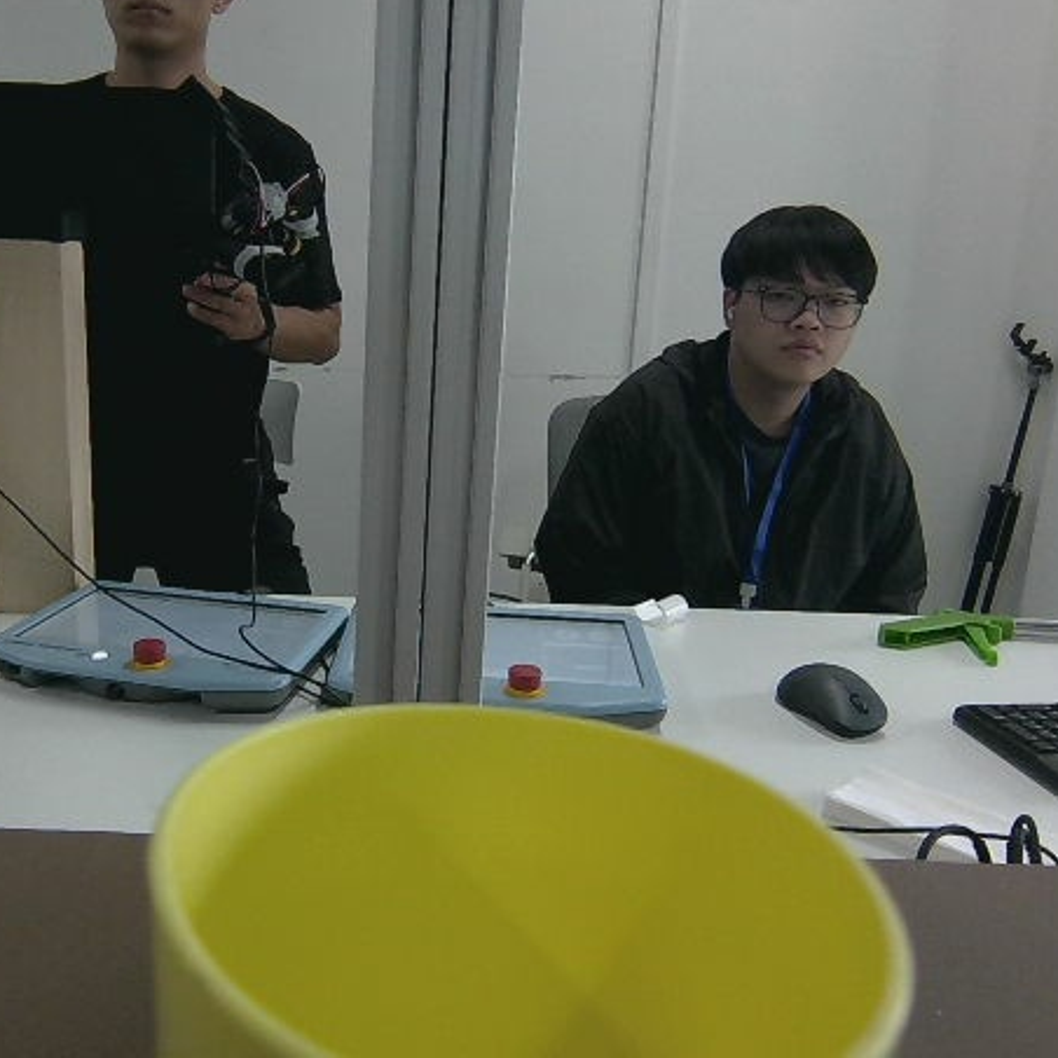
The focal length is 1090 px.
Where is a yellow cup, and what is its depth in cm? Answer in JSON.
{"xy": [387, 881], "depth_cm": 13.7}
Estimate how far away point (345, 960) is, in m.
0.13
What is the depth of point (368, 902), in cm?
13.6
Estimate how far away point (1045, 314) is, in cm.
224.4
